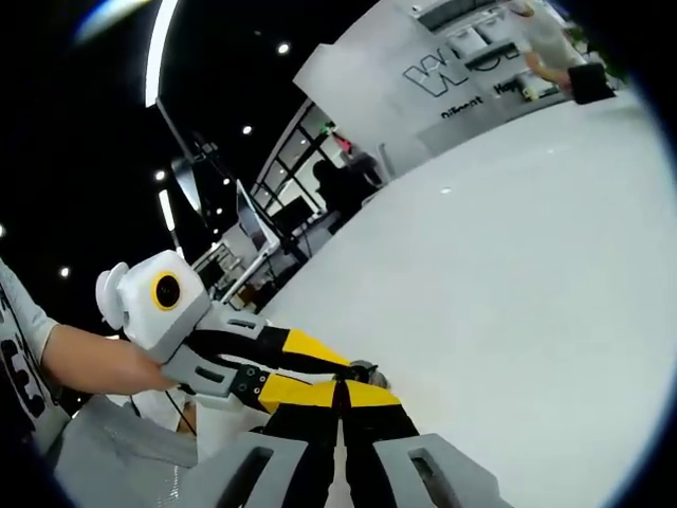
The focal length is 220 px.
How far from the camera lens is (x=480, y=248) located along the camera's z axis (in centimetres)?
18.0

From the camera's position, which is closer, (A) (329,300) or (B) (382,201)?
(A) (329,300)

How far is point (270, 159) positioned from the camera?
3.94 m

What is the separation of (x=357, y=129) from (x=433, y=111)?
90.6 centimetres

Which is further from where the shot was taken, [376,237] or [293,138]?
[293,138]

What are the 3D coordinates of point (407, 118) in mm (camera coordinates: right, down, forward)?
(691, -1563, 1853)

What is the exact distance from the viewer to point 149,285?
11.1 centimetres

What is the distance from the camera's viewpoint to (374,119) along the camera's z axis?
79.86 inches

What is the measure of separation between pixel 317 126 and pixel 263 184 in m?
1.98

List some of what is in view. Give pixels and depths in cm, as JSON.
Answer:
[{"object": "metal wheel", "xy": [365, 373], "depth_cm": 12.7}]

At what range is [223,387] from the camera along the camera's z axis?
0.369ft

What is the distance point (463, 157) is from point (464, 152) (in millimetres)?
68

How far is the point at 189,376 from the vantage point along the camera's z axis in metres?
0.12

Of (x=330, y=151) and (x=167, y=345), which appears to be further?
(x=330, y=151)

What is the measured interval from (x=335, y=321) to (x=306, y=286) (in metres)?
0.23

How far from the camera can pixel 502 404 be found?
0.07 metres

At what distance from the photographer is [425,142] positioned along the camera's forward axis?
190.0 centimetres

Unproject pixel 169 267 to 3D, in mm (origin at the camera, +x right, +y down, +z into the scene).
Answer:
(-124, -2, 129)
